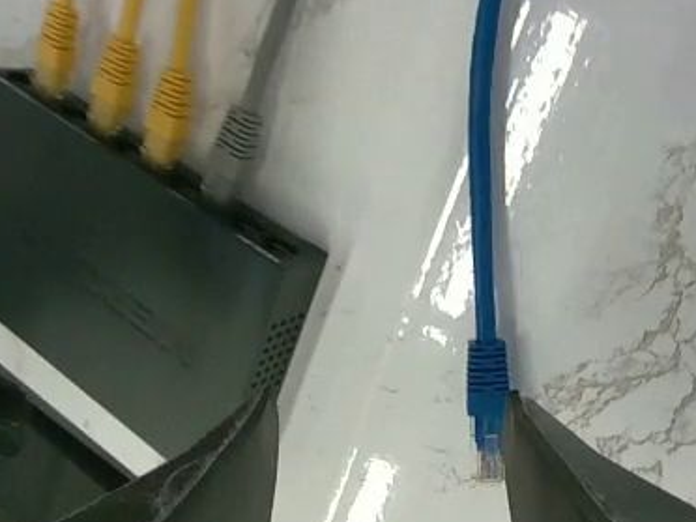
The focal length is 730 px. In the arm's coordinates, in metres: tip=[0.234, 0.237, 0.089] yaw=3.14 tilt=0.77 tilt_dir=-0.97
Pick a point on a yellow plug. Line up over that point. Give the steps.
Yellow plug: at (169, 113)
Where the gripper would land: (523, 321)
Error right in the picture ≈ -0.120 m
Error up in the picture ≈ 0.062 m
Picture right, in the arm's axes = (cos(yaw), sin(yaw)) = (cos(3.14), sin(3.14)) = (-1.000, 0.002)
Picture up, in the arm's axes = (-sin(yaw), cos(yaw)) = (-0.002, -1.000)
Move = error right * picture right + error up * picture up = -0.120 * (-1.000, 0.002) + 0.062 * (-0.002, -1.000) = (0.120, -0.062) m
New position = tip + move = (0.234, 0.237) + (0.120, -0.062) = (0.354, 0.175) m
Length of the move = sqrt(0.120^2 + (-0.062)^2) = 0.135 m
Already lined up (within 0.02 m)? 0.135 >= 0.02, so no
